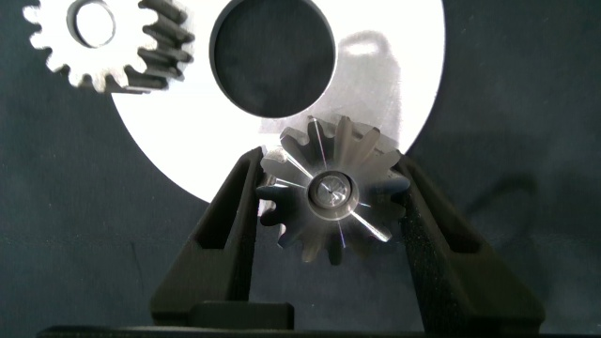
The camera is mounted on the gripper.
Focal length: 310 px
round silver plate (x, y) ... (394, 84)
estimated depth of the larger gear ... 0.10 m
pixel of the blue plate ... Not in the image
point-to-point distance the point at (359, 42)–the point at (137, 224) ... 0.13 m
